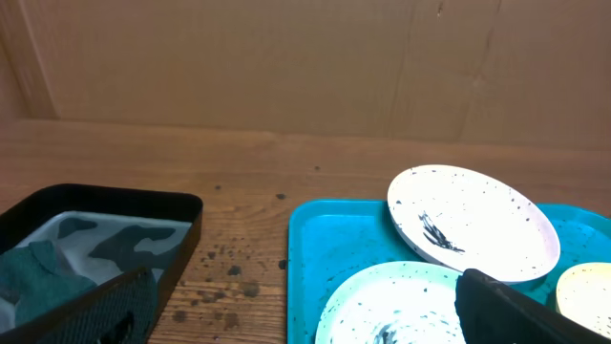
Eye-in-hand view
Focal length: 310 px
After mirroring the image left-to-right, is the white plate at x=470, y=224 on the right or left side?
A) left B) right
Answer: A
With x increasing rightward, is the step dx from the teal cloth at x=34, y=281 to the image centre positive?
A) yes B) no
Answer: A
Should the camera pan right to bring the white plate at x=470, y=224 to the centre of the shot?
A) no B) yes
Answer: B
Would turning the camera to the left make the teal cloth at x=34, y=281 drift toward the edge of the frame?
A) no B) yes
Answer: A
